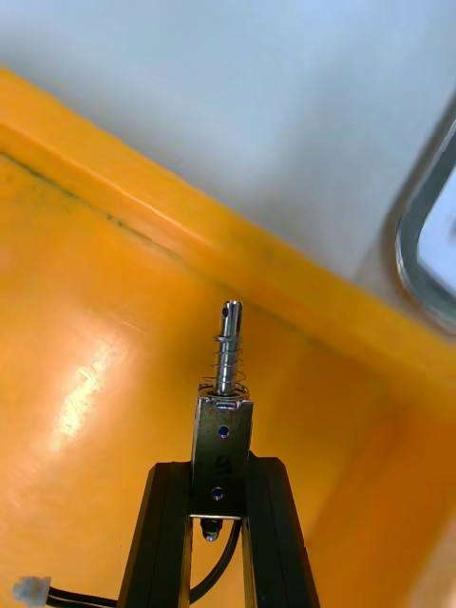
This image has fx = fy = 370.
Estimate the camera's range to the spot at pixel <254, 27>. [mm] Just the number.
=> 199
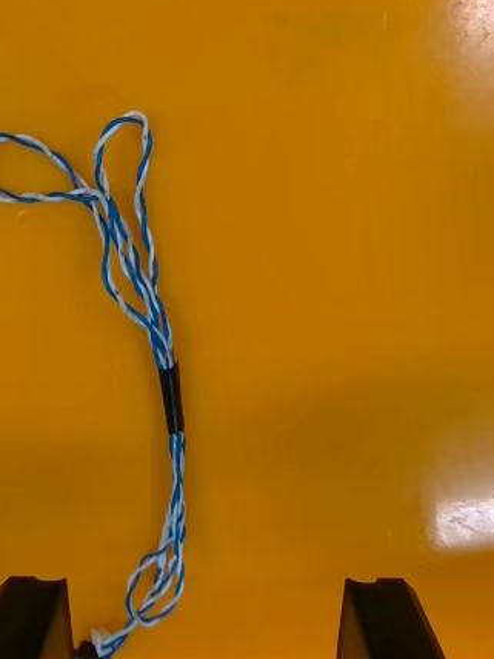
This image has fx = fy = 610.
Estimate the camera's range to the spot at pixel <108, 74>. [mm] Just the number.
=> 138
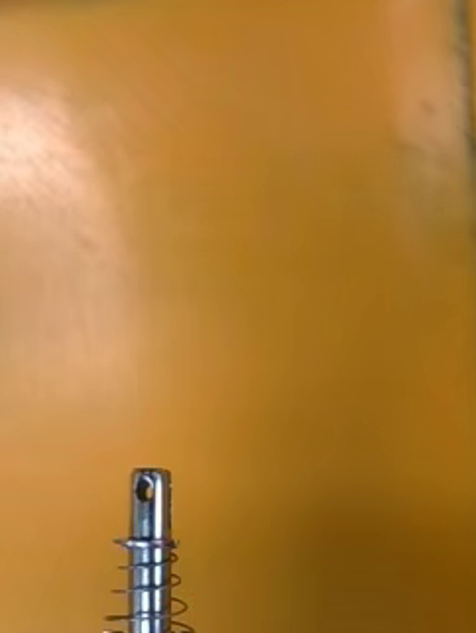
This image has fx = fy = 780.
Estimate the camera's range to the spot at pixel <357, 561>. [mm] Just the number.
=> 189
